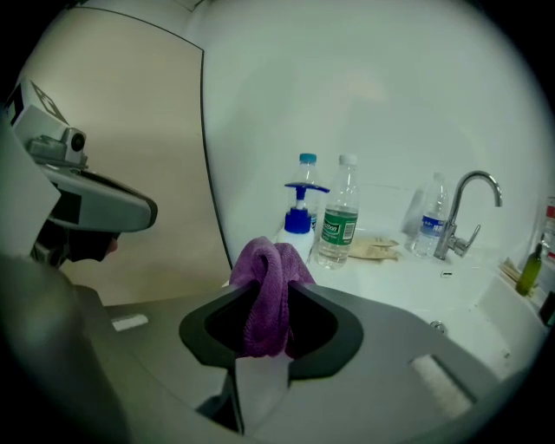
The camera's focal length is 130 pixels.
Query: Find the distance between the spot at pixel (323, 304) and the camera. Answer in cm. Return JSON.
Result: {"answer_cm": 6.2}
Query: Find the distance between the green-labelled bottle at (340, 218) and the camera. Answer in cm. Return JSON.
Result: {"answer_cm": 22.0}
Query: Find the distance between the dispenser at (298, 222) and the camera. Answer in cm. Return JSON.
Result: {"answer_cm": 14.1}
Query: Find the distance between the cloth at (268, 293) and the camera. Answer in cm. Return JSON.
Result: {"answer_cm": 8.1}
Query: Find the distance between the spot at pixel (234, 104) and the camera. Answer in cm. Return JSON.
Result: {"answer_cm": 40.4}
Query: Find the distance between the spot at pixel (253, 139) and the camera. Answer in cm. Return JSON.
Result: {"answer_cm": 41.7}
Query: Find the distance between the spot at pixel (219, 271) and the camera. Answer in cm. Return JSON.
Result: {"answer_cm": 53.8}
